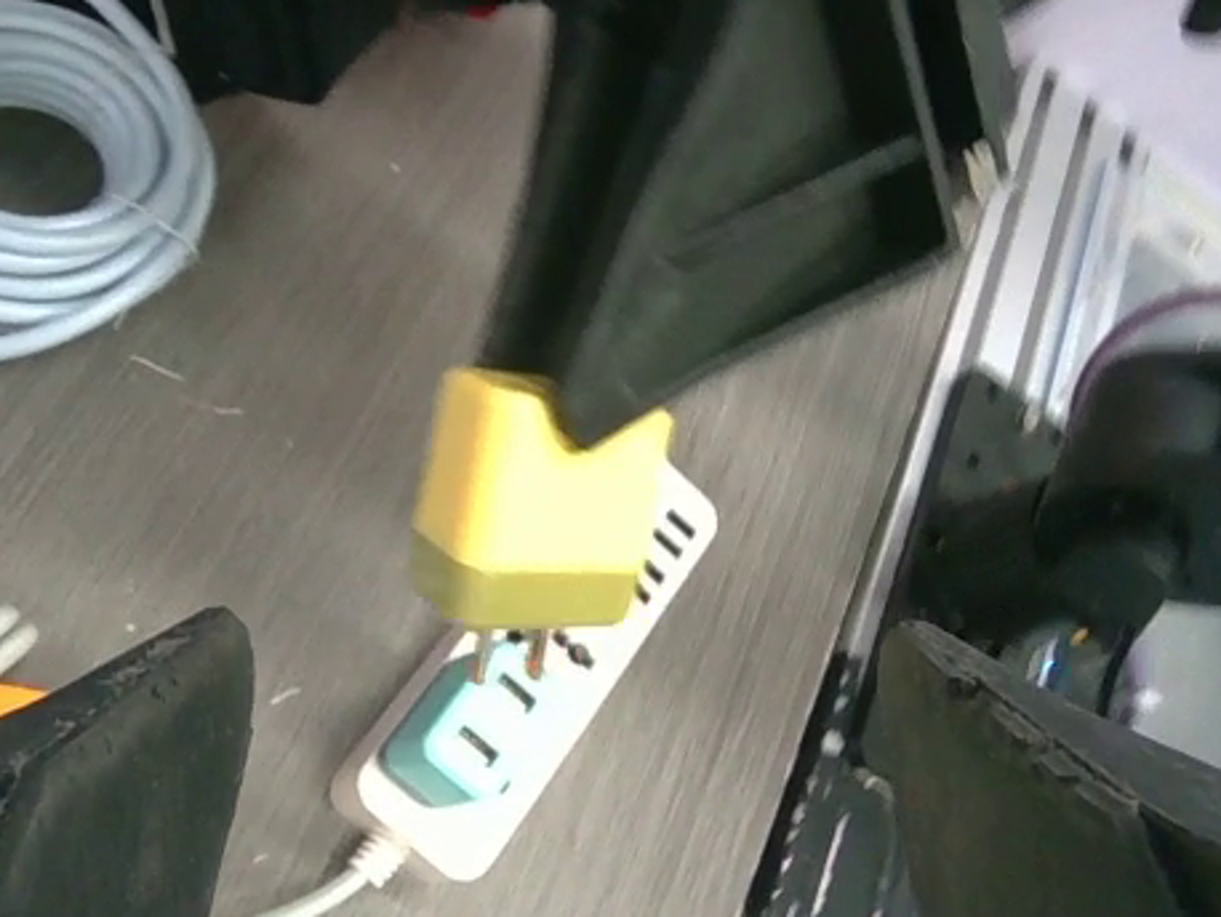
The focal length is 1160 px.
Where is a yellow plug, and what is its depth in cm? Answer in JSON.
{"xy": [537, 510], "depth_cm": 20.5}
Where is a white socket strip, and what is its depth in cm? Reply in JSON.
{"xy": [451, 838], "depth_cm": 33.5}
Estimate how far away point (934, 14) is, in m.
0.20
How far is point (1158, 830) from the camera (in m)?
0.08
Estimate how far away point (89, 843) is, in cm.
10.0
